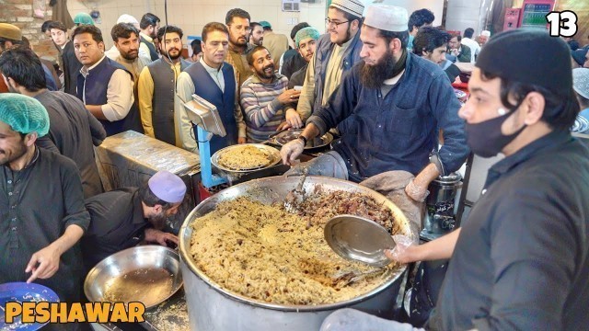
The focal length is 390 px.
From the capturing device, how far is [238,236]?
1661 millimetres

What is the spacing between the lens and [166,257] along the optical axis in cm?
213

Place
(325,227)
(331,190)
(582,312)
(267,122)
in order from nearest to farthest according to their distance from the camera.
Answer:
(582,312)
(325,227)
(331,190)
(267,122)

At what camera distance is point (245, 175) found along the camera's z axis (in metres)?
2.27

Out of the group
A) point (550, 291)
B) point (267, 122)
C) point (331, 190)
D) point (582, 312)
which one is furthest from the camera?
point (267, 122)

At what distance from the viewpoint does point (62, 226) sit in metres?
2.12

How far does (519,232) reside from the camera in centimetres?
91

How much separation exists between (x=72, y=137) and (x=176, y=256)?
1.21 metres

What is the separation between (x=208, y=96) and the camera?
10.6 feet

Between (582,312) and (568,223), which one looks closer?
(568,223)

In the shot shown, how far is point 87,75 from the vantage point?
10.9ft

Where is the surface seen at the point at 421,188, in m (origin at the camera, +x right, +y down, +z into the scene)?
(0.66, 0.12, 2.00)

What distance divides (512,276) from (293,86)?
3165 millimetres

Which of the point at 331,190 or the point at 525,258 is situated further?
the point at 331,190

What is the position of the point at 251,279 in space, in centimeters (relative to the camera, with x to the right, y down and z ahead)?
(-16, 41, 140)

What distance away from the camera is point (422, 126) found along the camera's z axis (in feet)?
7.16

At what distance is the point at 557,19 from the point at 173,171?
2278mm

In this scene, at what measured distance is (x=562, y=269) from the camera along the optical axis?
2.90 feet

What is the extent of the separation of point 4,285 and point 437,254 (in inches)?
80.8

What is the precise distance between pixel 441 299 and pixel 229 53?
3.43 m

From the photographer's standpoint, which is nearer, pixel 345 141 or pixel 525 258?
pixel 525 258

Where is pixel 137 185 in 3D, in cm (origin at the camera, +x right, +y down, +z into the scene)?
(-119, 15, 292)

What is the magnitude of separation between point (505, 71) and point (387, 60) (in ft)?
3.86
